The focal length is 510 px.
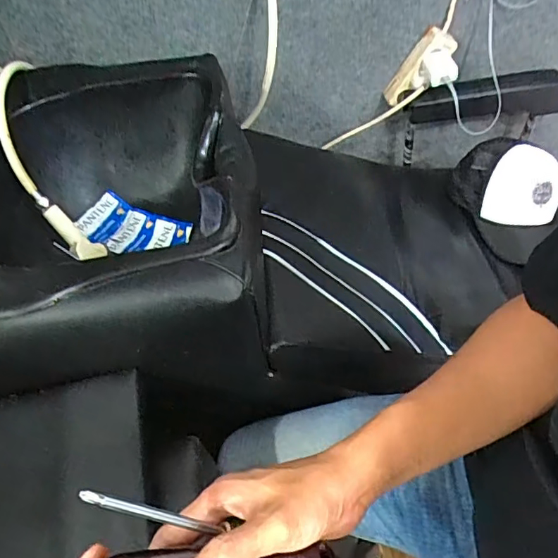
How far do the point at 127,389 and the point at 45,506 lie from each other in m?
0.140

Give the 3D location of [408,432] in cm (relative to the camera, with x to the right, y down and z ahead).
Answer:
(9.6, 11.3, 37.3)

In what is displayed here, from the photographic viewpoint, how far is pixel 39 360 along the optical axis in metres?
0.588

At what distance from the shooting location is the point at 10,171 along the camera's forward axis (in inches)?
28.50

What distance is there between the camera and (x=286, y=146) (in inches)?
37.32

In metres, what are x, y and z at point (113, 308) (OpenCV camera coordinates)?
(-0.179, 0.032, 0.551)

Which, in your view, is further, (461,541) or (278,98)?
(278,98)

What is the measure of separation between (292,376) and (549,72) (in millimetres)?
874

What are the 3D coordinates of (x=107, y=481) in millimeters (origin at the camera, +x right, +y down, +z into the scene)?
(-181, 213, 534)

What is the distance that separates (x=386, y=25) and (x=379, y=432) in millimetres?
817

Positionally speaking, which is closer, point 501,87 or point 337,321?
point 337,321

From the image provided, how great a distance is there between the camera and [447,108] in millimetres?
1011

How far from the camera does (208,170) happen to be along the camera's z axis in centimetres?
68.9

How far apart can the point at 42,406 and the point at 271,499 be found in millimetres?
374

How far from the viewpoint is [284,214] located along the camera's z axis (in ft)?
2.604

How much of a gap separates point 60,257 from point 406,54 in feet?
2.510

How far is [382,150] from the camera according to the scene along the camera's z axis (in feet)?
3.736

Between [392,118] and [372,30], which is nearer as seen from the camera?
[372,30]

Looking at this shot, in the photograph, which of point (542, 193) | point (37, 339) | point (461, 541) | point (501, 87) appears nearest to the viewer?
point (461, 541)

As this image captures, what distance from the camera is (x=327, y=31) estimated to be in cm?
91.4

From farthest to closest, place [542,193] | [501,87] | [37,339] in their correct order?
[501,87] > [542,193] > [37,339]

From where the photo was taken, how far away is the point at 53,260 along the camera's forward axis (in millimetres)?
725

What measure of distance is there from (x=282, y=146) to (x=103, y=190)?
1.085ft
